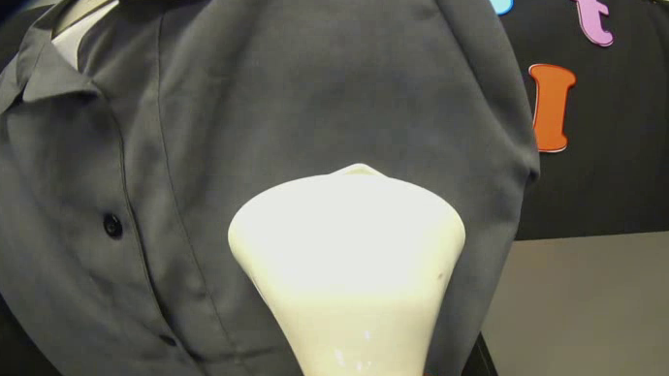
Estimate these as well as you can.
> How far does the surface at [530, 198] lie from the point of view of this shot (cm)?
approximately 83.8 centimetres
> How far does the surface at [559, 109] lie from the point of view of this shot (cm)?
approximately 74.4 centimetres
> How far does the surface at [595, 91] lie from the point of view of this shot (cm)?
approximately 69.7 centimetres
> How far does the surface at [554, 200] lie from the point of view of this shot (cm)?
approximately 82.8 centimetres
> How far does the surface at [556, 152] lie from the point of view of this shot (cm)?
approximately 79.0 centimetres
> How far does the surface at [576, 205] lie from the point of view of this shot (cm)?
approximately 82.0 centimetres
